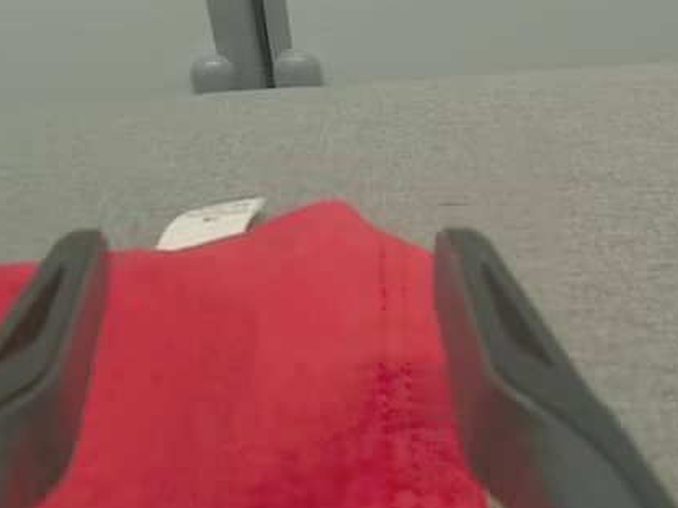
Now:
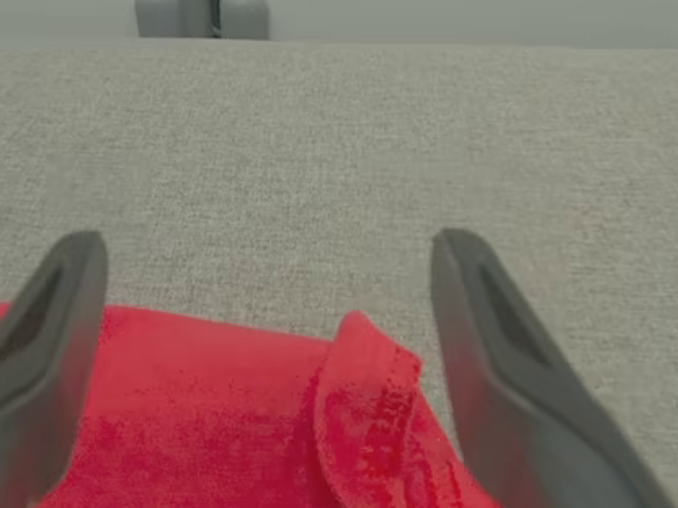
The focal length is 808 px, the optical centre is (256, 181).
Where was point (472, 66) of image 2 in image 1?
[527, 88]
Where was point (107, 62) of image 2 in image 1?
[164, 115]
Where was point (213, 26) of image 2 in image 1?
[267, 85]
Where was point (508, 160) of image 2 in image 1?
[571, 170]
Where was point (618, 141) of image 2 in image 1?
out of view
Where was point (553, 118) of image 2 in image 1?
[613, 128]
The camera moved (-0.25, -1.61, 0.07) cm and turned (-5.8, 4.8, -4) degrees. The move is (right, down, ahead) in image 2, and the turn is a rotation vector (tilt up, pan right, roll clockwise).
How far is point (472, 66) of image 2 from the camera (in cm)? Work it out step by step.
Same point in image 1: (527, 88)
Lens distortion: small
Without the rotation = (527, 88) rotated by (5.8, -4.8, 4) degrees = (466, 24)
Disparity in y = 24 - 66 = -42 px
Pixels from centre = 24 - 181 = -157 px
Depth = (focal length * move down - pixels from centre * move ahead) / disparity = (808 * (-1.61) - (-157) * 0.07) / (-42) = (-1300.88 - (-10.99)) / (-42) = -1289.89 / (-42) = 30.7 cm
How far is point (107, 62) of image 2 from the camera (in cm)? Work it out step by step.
Same point in image 1: (164, 115)
Lens distortion: small
Without the rotation = (164, 115) rotated by (5.8, -4.8, 4) degrees = (101, 21)
Disparity in y = 21 - 62 = -41 px
Pixels from centre = 21 - 181 = -160 px
Depth = (focal length * move down - pixels from centre * move ahead) / disparity = (808 * (-1.61) - (-160) * 0.07) / (-41) = (-1300.88 - (-11.2)) / (-41) = -1289.68 / (-41) = 31.5 cm
